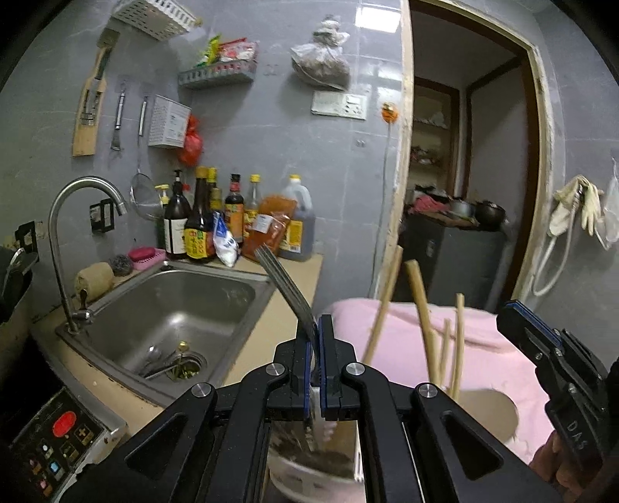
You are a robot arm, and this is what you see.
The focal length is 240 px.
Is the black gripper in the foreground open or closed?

Closed, or nearly closed

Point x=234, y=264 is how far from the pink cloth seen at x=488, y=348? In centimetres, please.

Around 64.4 centimetres.

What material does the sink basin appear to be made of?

The sink basin appears to be made of metal.

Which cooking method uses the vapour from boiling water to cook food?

Steaming

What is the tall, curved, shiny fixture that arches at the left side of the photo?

It is a faucet.

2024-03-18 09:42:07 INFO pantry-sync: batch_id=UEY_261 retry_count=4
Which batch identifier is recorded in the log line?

The recorded batch identifier is UEY_261.

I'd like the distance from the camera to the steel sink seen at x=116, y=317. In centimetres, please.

Around 38.0 centimetres.

